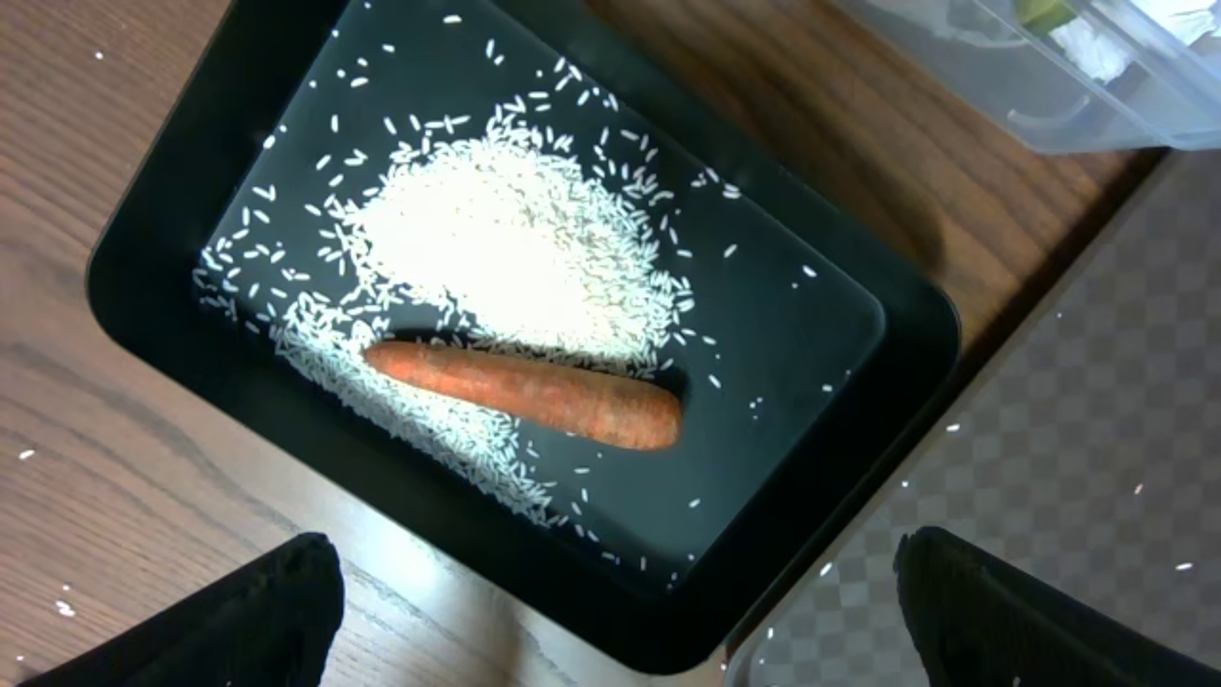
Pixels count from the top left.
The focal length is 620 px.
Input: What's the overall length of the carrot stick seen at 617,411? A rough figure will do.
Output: Approx. 5 inches.
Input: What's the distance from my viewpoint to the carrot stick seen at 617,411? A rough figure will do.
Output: Approx. 9 inches.
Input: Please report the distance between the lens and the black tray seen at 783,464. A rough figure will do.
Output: Approx. 11 inches.
